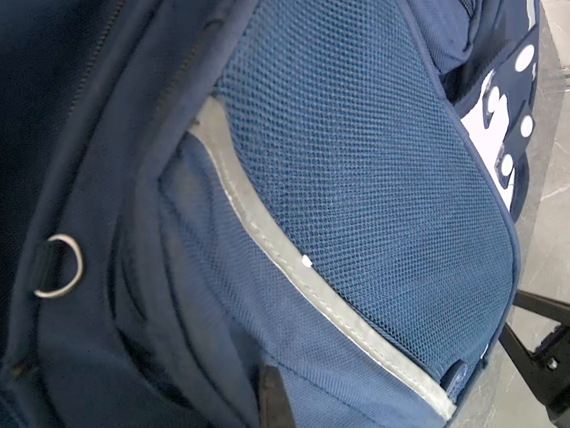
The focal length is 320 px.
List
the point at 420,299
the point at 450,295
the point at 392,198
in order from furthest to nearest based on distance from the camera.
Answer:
the point at 450,295 > the point at 420,299 > the point at 392,198

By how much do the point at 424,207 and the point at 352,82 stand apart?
6.8 centimetres

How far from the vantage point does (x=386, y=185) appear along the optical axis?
0.413ft

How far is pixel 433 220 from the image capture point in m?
0.154

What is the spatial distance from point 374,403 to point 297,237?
3.32 inches

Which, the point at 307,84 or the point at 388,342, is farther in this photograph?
the point at 388,342

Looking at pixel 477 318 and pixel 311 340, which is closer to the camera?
pixel 311 340

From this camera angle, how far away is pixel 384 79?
0.114 meters

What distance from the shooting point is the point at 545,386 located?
237 mm

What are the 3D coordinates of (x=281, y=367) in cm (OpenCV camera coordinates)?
(-0.2, 4.4, 10.2)

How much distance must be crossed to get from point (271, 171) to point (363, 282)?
5.8cm

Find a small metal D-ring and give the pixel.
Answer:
(58,259)

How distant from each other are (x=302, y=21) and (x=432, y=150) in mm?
85

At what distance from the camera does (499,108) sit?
21.8 cm

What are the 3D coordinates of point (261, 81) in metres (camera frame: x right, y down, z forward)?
(-0.006, -0.031, 0.080)

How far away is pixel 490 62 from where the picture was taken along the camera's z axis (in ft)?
0.651

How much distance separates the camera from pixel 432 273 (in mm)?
158

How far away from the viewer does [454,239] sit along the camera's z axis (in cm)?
16.9
